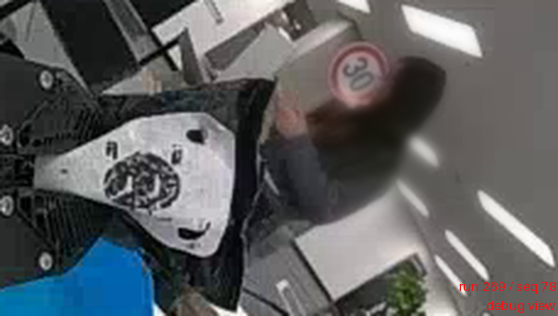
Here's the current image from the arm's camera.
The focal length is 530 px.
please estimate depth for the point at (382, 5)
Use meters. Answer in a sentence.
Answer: Its depth is about 5.6m.
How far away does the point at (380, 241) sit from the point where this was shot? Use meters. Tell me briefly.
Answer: Roughly 9.1m from the viewpoint.
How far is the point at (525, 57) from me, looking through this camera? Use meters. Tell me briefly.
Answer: Depth: 3.5m.
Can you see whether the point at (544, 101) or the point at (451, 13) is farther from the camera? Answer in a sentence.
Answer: I think the point at (451, 13).
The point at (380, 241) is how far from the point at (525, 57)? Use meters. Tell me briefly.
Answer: Best guess: 6.0m.
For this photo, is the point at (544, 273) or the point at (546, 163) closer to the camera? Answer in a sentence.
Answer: The closer one is the point at (546, 163).
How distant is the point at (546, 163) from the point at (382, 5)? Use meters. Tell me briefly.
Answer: Looks like 2.5m.
